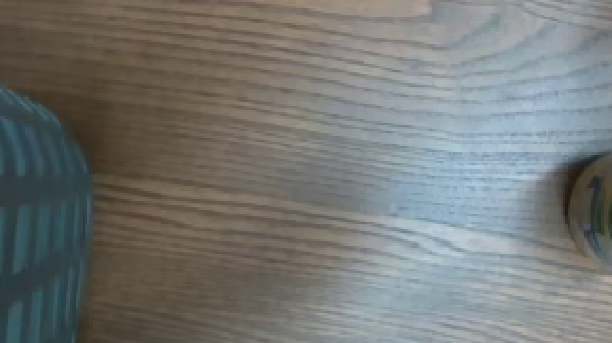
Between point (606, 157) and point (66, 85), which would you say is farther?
point (66, 85)

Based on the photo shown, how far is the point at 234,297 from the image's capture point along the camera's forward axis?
15.18 inches

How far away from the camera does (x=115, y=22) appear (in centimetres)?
38.6

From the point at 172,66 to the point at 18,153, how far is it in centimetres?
15.1

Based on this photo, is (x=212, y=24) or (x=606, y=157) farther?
(x=212, y=24)

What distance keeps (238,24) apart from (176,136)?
0.229ft

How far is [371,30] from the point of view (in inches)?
15.03

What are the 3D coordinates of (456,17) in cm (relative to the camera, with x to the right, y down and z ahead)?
(8.4, -8.5, 38.0)

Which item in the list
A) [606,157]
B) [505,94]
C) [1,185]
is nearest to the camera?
[1,185]

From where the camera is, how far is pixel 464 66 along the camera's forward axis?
380mm

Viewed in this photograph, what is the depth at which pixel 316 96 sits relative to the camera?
38.3 centimetres

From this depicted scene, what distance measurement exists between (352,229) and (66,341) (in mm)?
157

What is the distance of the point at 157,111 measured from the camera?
0.386 meters

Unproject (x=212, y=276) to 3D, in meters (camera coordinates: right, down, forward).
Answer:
(-0.051, 0.058, 0.386)

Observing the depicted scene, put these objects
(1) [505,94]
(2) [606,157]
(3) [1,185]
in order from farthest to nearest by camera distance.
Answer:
(1) [505,94] → (2) [606,157] → (3) [1,185]

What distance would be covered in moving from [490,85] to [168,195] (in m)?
0.188

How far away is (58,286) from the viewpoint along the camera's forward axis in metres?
0.307

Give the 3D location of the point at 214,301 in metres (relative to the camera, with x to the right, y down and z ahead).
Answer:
(-0.050, 0.073, 0.386)

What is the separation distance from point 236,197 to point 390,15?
13.2cm

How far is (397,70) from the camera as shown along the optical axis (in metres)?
0.381

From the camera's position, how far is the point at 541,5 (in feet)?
1.241

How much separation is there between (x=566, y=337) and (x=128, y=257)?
0.825 feet
